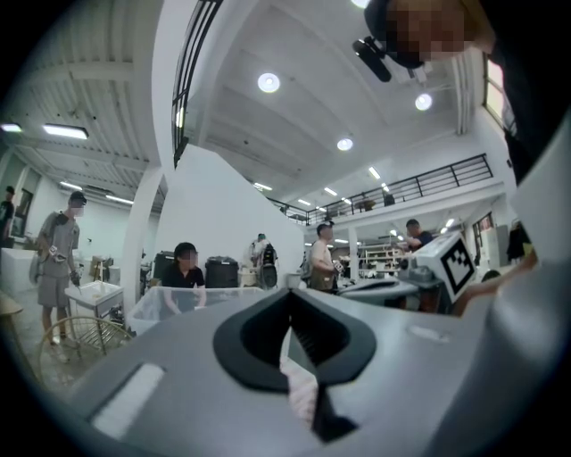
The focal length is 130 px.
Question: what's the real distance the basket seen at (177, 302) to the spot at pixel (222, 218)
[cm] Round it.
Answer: 267 cm.

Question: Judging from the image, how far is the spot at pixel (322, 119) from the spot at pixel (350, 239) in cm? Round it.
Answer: 486 cm.

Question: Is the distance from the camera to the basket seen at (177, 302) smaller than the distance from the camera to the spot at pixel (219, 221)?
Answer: Yes.

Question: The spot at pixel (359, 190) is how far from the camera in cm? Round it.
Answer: 811 cm.

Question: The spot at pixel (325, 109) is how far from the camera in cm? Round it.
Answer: 404 cm.

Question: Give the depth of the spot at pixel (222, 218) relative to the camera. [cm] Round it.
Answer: 296 cm.

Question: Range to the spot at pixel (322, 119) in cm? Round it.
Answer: 444 cm.

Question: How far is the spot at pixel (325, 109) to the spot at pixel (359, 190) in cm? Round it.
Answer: 566 cm.

